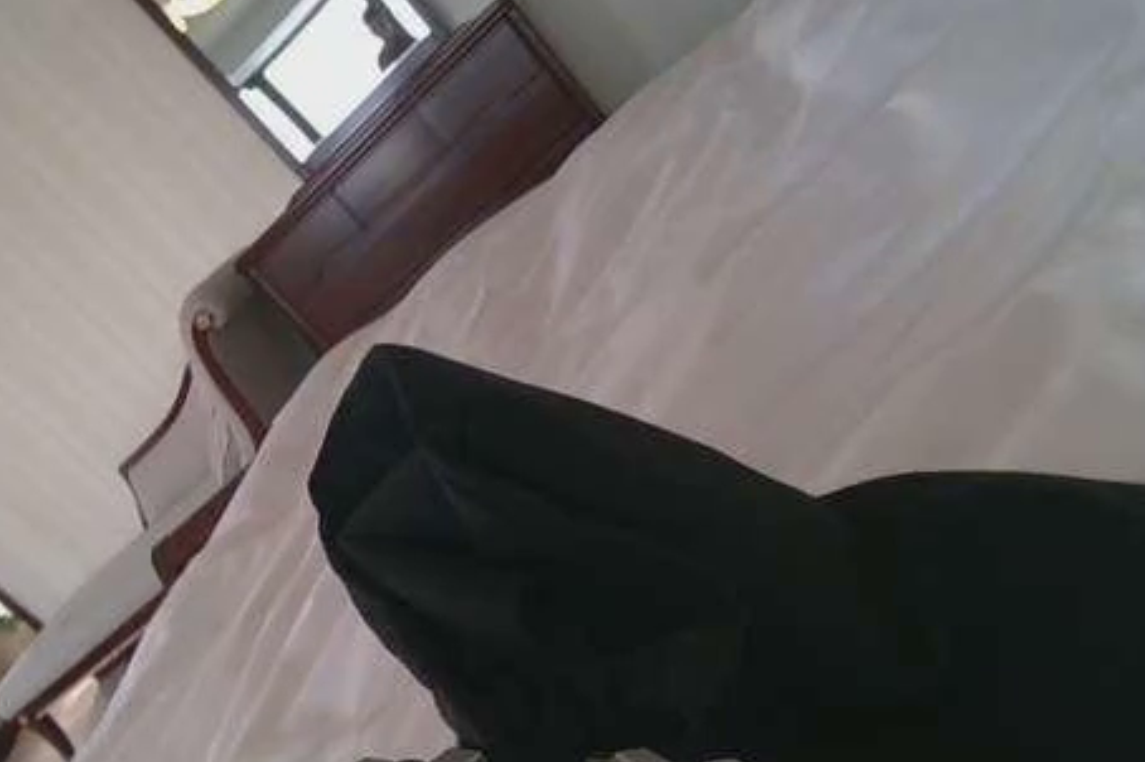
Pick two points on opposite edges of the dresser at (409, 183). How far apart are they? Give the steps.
True span: about 113.8 cm
Endpoints: (274, 302), (555, 56)
Span in the image = sqrt((555 - 274)^2 + (302 - 56)^2) = 373 px
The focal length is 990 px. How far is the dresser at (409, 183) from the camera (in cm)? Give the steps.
Depth = focal length * true span / span in the image = 990 * 113.8 / 373 = 302.0 cm
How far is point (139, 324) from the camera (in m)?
3.75
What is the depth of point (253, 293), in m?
3.17
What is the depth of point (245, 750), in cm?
59.4
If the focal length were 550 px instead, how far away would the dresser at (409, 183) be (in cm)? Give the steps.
Depth = focal length * true span / span in the image = 550 * 113.8 / 373 = 167.8 cm
